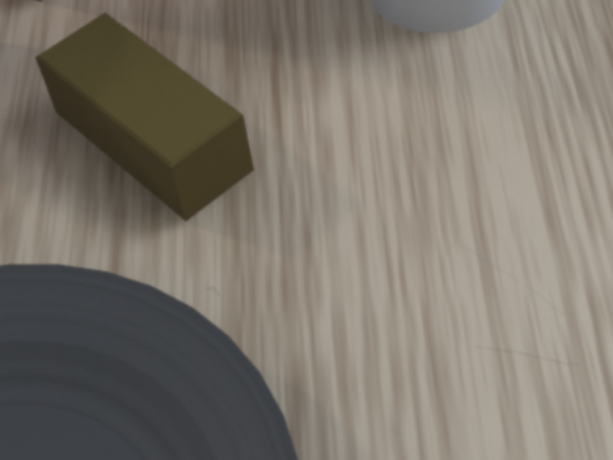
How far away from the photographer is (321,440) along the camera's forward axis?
37.2 cm

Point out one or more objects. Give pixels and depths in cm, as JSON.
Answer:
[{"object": "block", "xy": [147, 114], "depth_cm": 42.3}]

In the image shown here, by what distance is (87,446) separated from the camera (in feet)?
1.228

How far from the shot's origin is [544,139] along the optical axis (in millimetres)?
441

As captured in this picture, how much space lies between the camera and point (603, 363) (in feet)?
1.246

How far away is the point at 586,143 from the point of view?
0.438 m

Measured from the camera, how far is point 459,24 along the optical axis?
1.573 feet

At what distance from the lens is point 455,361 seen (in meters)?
0.386

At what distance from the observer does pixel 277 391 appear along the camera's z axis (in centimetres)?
38.5
